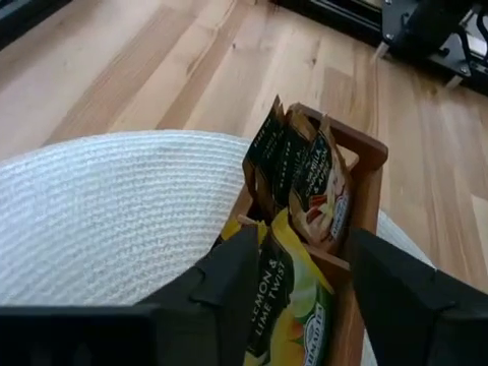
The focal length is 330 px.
### Are you pointing at the wooden tray at (345, 344) closely enough that the miss is under 3.8 centimetres?
nope

### if the hand moves 3 centimetres straight ahead, does it still fall short of the wooden tray at (345, 344)
nope

